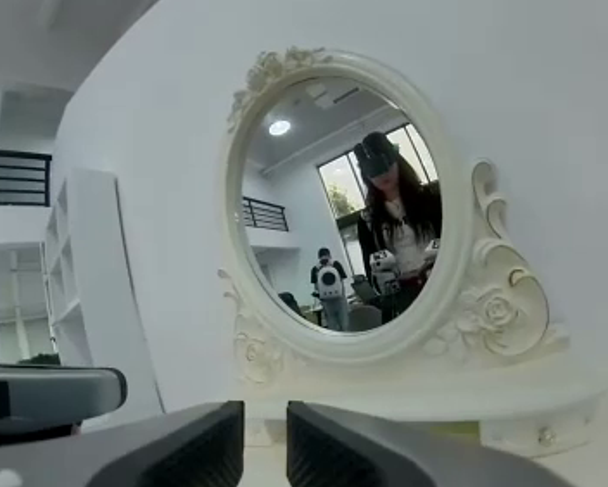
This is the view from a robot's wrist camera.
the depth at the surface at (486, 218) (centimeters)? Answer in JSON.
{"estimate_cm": 37.6}

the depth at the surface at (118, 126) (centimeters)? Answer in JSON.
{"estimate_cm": 114.6}

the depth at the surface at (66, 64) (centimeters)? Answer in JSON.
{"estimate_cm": 228.5}

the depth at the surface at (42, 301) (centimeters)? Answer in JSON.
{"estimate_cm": 204.7}

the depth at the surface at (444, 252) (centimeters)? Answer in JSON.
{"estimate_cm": 40.2}

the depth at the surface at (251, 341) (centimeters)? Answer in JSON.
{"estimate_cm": 58.8}

